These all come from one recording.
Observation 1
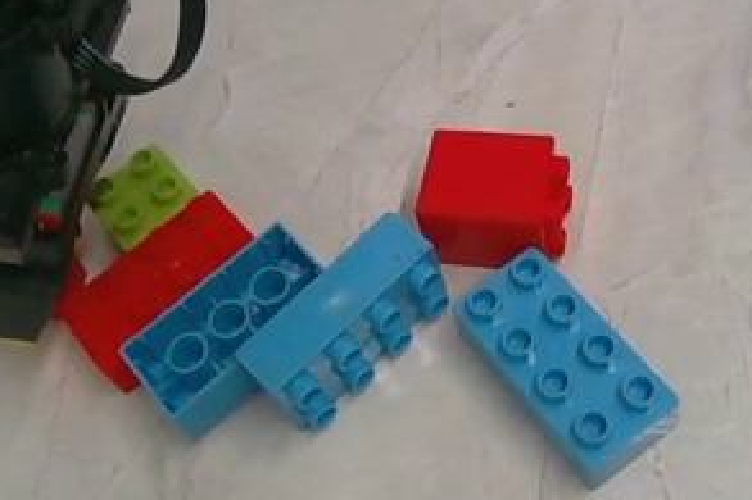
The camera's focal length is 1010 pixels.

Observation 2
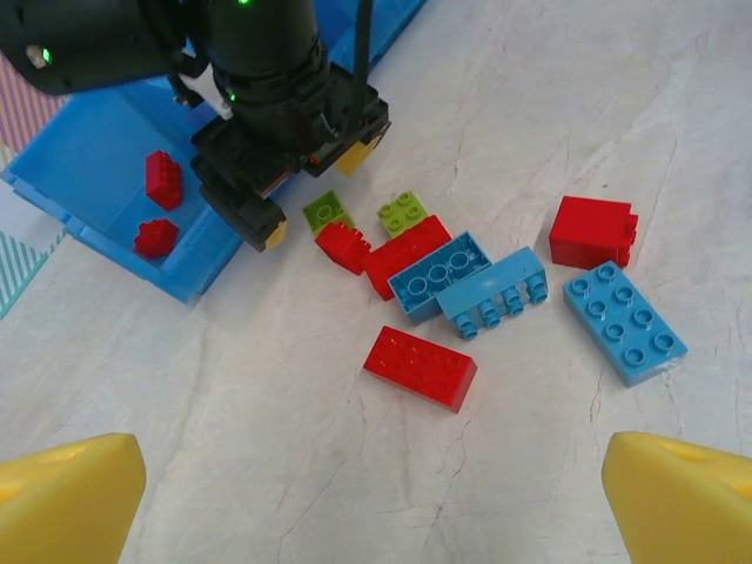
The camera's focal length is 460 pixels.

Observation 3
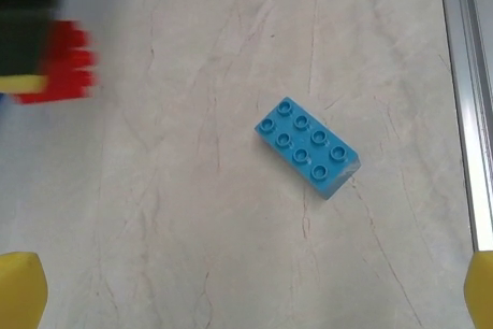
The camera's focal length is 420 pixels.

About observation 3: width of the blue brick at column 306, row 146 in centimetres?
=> 3.2 centimetres.
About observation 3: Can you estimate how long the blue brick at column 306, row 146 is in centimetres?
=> 6.6 centimetres.
